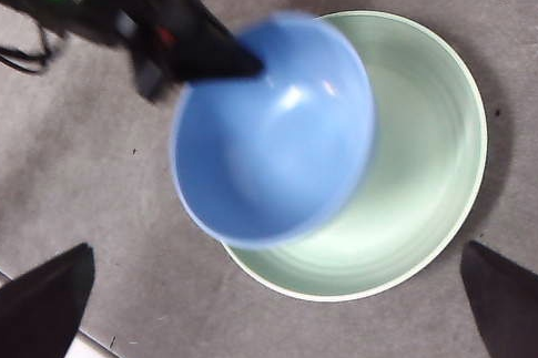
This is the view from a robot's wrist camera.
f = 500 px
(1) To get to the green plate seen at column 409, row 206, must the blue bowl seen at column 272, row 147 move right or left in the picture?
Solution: Right
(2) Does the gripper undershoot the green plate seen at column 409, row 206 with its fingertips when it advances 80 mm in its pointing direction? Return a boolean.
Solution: True
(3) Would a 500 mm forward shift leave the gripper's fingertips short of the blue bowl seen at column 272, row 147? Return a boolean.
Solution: False
